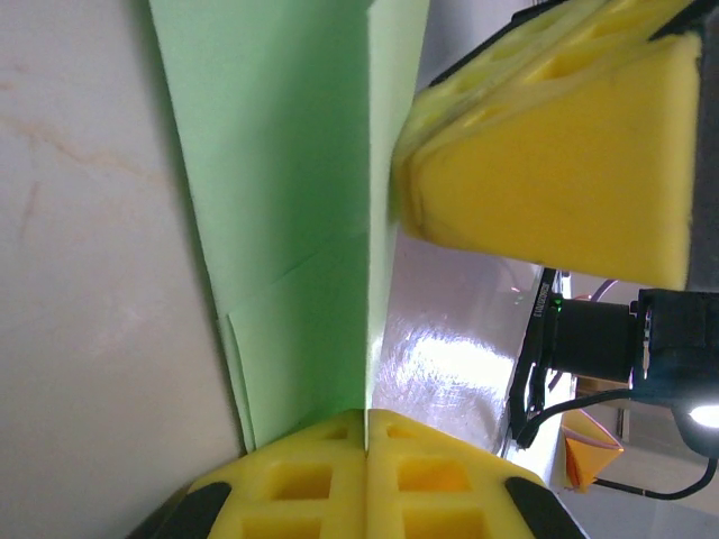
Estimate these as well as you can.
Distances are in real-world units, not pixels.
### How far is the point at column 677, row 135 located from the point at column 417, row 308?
~94 mm.

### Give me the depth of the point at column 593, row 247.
~62 mm.

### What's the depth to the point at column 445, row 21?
~142 mm.

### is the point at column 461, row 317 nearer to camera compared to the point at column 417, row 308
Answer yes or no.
No.

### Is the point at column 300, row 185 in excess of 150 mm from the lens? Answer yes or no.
No.

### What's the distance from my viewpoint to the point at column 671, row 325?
~310 mm.

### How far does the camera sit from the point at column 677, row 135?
~55 mm.

